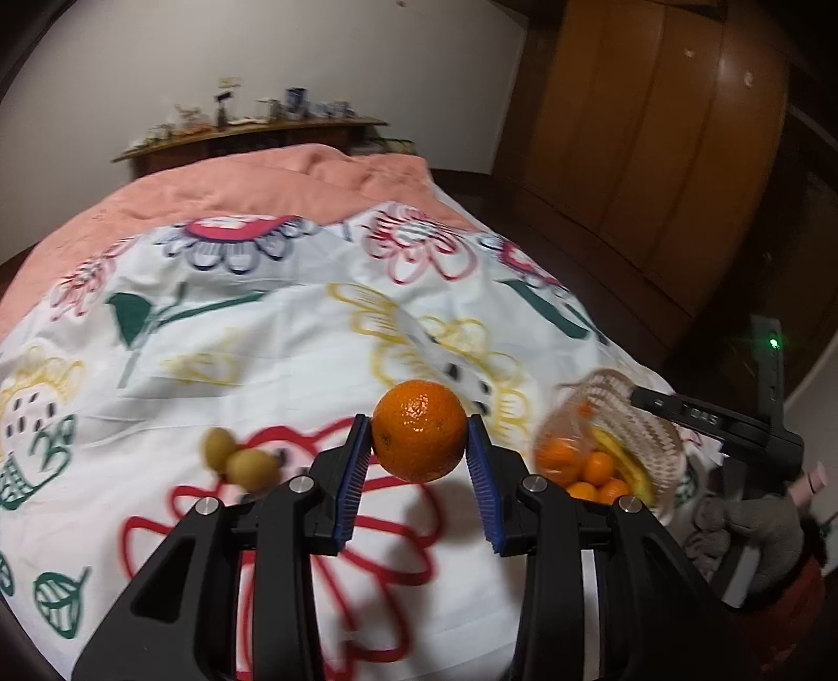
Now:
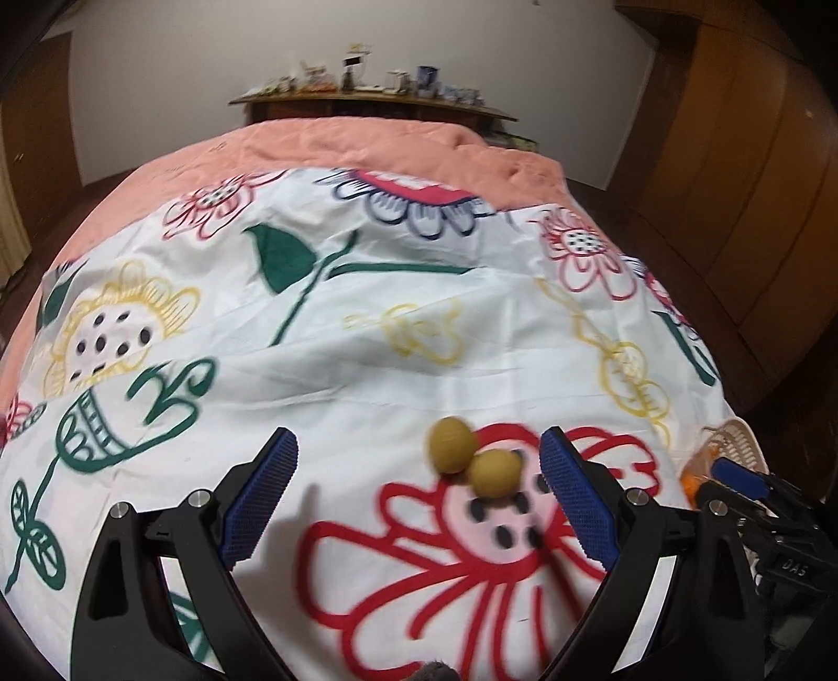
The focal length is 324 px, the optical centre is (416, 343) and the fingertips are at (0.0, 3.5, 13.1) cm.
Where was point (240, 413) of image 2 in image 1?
[92, 450]
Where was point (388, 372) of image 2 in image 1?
[180, 400]
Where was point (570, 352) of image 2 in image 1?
[342, 348]
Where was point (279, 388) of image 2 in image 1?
[111, 427]
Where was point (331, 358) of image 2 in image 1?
[138, 398]
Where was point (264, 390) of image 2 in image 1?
[103, 430]
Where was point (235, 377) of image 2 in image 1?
[86, 425]
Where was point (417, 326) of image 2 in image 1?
[196, 359]
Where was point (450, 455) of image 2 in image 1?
[215, 460]
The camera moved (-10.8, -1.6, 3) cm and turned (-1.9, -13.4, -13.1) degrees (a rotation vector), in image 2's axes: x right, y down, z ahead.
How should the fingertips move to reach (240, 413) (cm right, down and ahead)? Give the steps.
Match in image 1: (92, 450)
Lens distortion: too large to triangulate
Depth: about 14.4 cm
Right of the camera: about -8.9 cm
Down from the camera: about 3.5 cm
From the fingertips = (right, down, depth) - fingertips = (-8.9, 3.5, 14.4) - (0.0, 3.5, 13.1) = (-8.9, 0.0, 1.3) cm
Is that point where the fingertips would close? no
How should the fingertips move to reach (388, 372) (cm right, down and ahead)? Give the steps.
Match in image 1: (180, 400)
Lens distortion: too large to triangulate
Depth: about 18.1 cm
Right of the camera = (x - centre x) * depth / focal length = (388 - 416) * 18.1 / 324 = -1.6 cm
Down from the camera = (y - centre y) * depth / focal length = (372 - 343) * 18.1 / 324 = 1.6 cm
From the fingertips = (right, down, depth) - fingertips = (-1.6, 1.6, 18.1) - (0.0, 3.5, 13.1) = (-1.6, -1.9, 5.0) cm
Is that point where the fingertips would close? no
